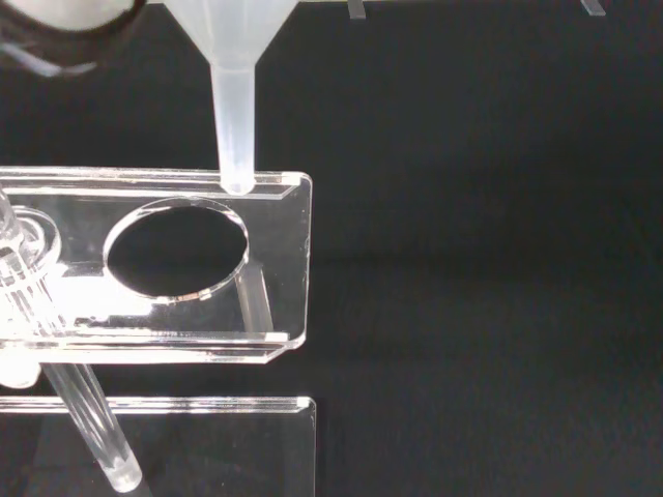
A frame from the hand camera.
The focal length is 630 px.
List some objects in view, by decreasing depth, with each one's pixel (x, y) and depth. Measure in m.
- clear glass test tube: [24, 292], 0.193 m
- clear acrylic rack: [258, 314], 0.188 m

